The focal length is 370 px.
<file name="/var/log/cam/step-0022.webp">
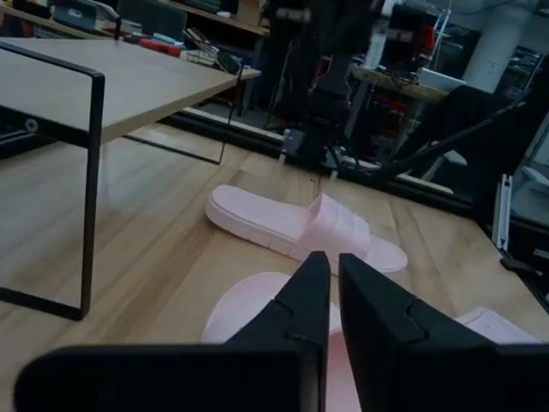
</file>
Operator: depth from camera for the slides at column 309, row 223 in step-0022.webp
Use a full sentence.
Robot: The camera depth at the slides at column 309, row 223 in step-0022.webp is 428mm.
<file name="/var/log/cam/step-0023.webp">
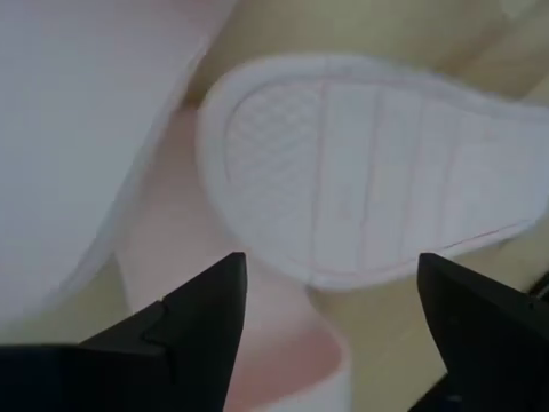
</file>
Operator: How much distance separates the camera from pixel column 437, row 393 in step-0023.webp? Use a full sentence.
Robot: The camera is separated from pixel column 437, row 393 in step-0023.webp by 285mm.
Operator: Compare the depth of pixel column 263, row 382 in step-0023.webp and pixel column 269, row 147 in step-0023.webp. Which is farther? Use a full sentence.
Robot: Measured from the camera, the farther of pixel column 263, row 382 in step-0023.webp and pixel column 269, row 147 in step-0023.webp is pixel column 263, row 382 in step-0023.webp.
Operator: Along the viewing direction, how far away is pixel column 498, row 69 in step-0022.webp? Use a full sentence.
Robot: From the lens, pixel column 498, row 69 in step-0022.webp is about 3962mm away.
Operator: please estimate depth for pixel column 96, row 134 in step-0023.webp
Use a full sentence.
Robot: Seen from the camera, pixel column 96, row 134 in step-0023.webp lies at a depth of 129mm.
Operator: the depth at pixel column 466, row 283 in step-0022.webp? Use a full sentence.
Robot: Relative to the camera, pixel column 466, row 283 in step-0022.webp sits at a depth of 481mm.
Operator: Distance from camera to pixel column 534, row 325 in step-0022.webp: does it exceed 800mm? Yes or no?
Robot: no
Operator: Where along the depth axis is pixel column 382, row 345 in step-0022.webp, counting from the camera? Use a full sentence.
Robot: Looking through the camera, pixel column 382, row 345 in step-0022.webp is about 66mm away.
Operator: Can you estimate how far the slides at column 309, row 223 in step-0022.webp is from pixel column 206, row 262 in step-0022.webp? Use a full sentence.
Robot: The Euclidean distance from pixel column 206, row 262 in step-0022.webp to the slides at column 309, row 223 in step-0022.webp measures 124mm.
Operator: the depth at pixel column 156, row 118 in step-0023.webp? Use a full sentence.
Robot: Pixel column 156, row 118 in step-0023.webp is at a depth of 133mm.
